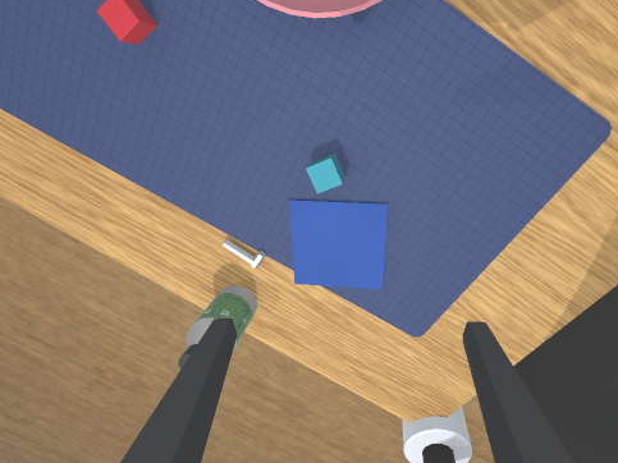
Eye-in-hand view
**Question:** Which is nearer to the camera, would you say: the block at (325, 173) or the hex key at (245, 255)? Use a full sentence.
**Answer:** Looking at the block at (325, 173) and the hex key at (245, 255), the camera sits closer to the block.

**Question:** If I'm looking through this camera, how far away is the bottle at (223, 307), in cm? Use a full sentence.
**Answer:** The bottle at (223, 307) appears at a camera distance of 36.1 centimetres.

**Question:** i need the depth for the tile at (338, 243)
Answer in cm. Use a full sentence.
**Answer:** The estimated depth of the tile at (338, 243) from the camera is 34.4 centimetres.

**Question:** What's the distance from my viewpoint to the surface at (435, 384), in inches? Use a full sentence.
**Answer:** The distance from the camera to the surface at (435, 384) is 15.7 inches.

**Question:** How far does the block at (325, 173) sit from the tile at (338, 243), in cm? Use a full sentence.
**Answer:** A straight line from the tile at (338, 243) to the block at (325, 173) would be 8.2 centimetres long.

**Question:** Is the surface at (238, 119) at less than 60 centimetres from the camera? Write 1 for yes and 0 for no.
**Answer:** 1

